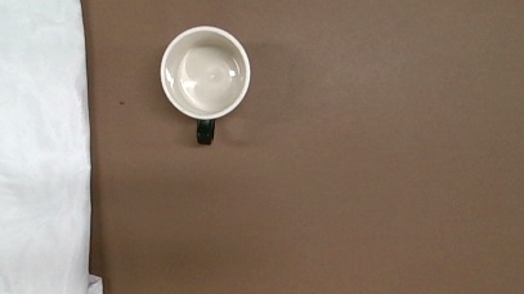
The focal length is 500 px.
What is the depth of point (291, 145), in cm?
61.7
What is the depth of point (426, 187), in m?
0.619
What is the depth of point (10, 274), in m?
0.641
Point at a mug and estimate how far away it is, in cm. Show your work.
Pixel: (206, 67)
Opposite edges: (180, 35), (231, 110)
Span in pixels = sqrt((231 - 180)**2 + (110 - 35)**2) = 91 px
True span ~ 10.7 cm
Depth = focal length * true span / span in pixels = 500 * 10.7 / 91 = 58.8 cm
